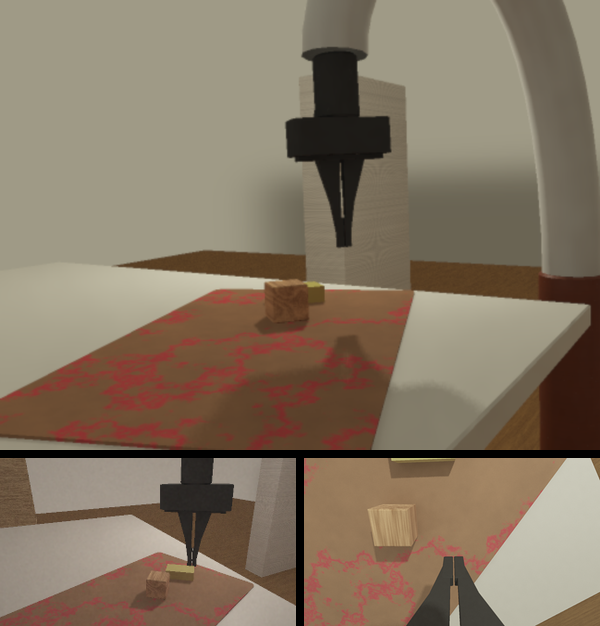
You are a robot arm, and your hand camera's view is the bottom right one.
### What is the depth value of the cube at pixel (x=394, y=524)? [centimetres] Number only.
17.2

### Estimate how far from the lens pixel (x=316, y=545) is. [centimetres] Number only.
22.6

### For this image, determine the depth of pixel (x=342, y=532). [centimetres] Number only.
21.9

### how far away is pixel (x=571, y=547) from the cube at pixel (x=394, y=524)
[centimetres] Number only.
25.1

### What distance is pixel (x=591, y=548) from the camera at? [centimetres] Number only.
23.3

### Depth to pixel (x=585, y=568), please. [centimetres] Number only.
24.5

